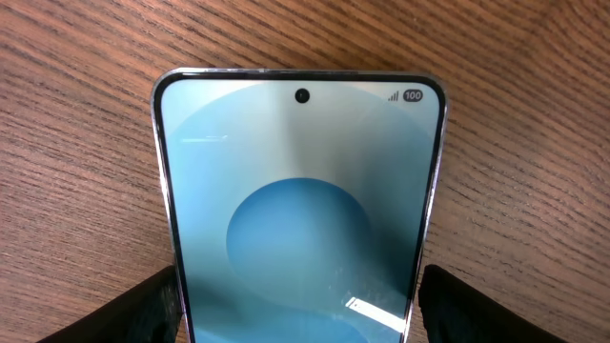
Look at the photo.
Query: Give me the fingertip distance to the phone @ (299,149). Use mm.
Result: Looks like 45 millimeters.
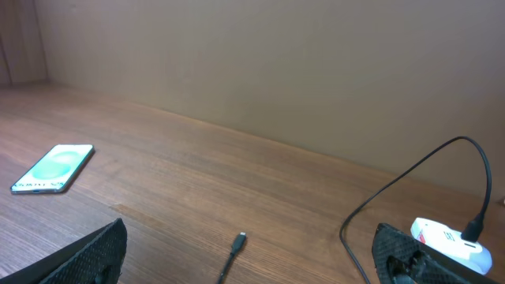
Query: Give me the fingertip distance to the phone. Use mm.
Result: Looks like 433 millimeters.
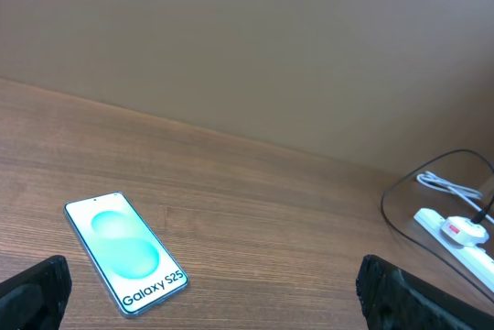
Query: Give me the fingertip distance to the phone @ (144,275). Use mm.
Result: Looks like 206 millimeters.
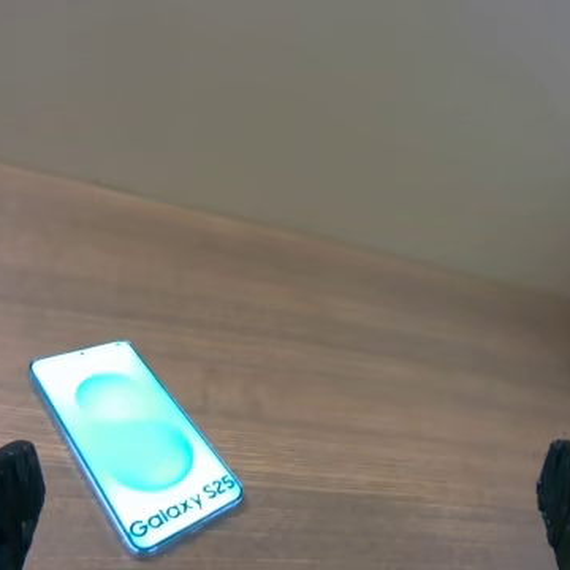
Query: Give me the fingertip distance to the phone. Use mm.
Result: Looks like 210 millimeters.
